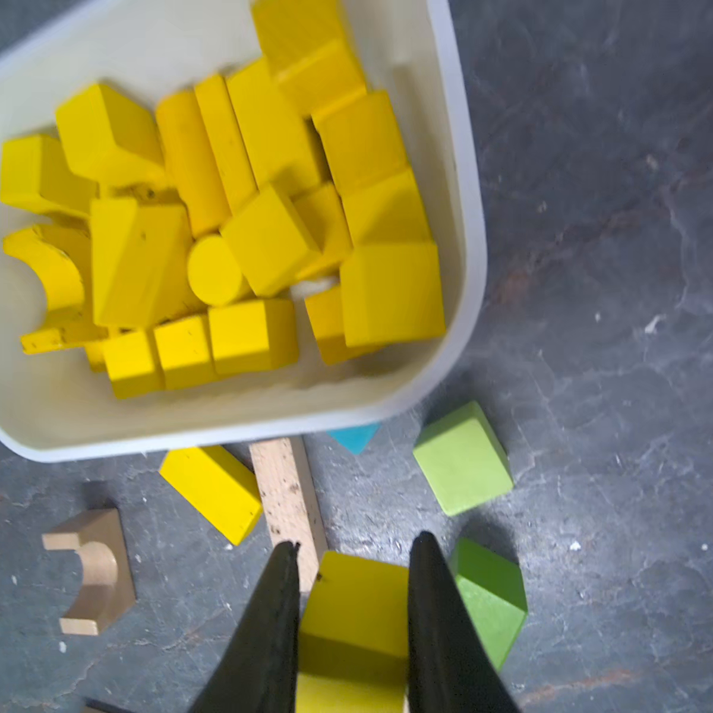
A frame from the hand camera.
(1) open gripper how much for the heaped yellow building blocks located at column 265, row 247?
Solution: 35 mm, roughly.
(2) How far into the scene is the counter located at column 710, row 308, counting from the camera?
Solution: Looks like 157 mm.
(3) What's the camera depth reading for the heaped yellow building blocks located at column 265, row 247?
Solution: 172 mm.
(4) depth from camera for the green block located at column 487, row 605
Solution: Estimated at 162 mm.
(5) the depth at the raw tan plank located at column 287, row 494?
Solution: Estimated at 204 mm.
